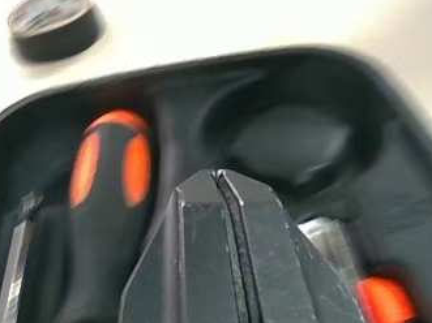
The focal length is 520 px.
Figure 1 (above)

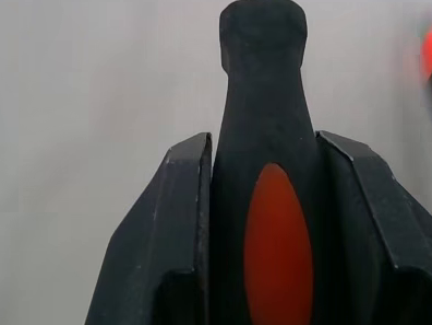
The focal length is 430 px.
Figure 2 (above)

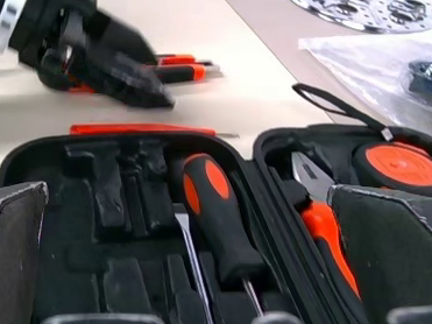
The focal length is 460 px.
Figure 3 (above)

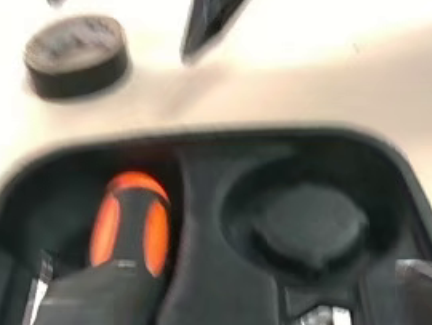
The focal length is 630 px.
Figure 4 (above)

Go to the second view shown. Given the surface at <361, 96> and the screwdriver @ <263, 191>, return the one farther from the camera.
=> The surface at <361, 96>
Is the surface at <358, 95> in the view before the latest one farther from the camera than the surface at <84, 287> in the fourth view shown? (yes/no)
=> Yes
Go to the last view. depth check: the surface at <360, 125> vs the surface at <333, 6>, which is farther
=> The surface at <333, 6>
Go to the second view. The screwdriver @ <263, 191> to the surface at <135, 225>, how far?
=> Roughly 2.2 cm
